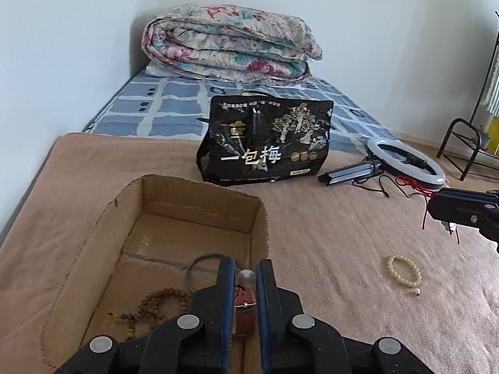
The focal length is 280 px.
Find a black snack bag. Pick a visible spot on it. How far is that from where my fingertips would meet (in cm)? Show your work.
Where the fingertips would meet: at (242, 268), depth ≈ 13.1 cm
Black snack bag: at (265, 150), depth ≈ 46.6 cm
Forward = object depth - fingertip depth = 46.6 - 13.1 = 33.5 cm
Right of the fingertips ≈ 3.8 cm
Down from the fingertips ≈ -11.0 cm
Total distance = sqrt(forward^2 + right^2 + down^2) = sqrt(33.5^2 + 3.8^2 + (-11.0)^2) = 35.5 cm
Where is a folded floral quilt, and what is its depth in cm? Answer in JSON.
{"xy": [233, 45], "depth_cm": 100.9}
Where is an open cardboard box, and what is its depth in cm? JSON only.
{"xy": [151, 200], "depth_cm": 36.5}
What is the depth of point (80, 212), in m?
0.352
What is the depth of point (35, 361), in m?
0.178
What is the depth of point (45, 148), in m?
0.423
